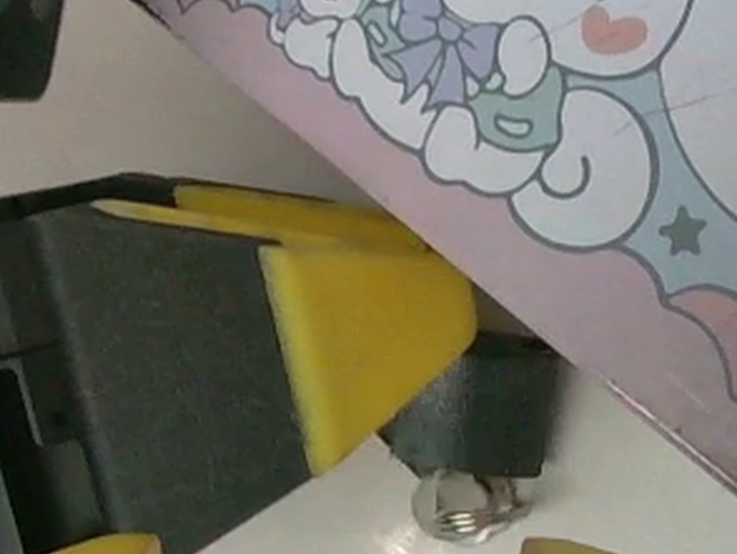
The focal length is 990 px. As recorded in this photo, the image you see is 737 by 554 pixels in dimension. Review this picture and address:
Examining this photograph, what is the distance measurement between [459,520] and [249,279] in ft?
0.323

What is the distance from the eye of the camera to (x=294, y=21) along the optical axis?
0.151 m

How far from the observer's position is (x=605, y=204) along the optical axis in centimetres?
12.6

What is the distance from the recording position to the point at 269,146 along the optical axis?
0.870ft

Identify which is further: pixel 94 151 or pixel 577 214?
pixel 94 151

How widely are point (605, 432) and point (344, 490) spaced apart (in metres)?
0.069

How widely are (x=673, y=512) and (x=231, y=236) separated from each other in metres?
0.109

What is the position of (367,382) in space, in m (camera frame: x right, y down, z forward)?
(0.000, 0.016, 0.150)

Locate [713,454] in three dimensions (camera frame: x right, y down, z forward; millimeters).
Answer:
(41, 21, 119)

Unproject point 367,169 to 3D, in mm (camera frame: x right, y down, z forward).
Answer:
(0, -16, 144)

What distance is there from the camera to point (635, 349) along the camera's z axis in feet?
0.406

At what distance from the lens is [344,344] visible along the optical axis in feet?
0.482

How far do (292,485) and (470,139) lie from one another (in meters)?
0.056

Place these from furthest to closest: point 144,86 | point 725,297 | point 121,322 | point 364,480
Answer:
point 144,86 > point 364,480 > point 121,322 > point 725,297

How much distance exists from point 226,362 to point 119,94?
184 millimetres

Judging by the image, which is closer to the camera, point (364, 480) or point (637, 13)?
point (637, 13)

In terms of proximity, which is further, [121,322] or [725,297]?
[121,322]

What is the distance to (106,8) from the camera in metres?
0.310

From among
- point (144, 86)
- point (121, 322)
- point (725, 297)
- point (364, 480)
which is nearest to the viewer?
point (725, 297)

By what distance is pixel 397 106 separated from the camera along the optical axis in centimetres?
14.2

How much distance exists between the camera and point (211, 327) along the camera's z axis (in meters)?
0.142

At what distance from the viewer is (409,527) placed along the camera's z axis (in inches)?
9.15

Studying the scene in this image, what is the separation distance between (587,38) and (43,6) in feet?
0.313
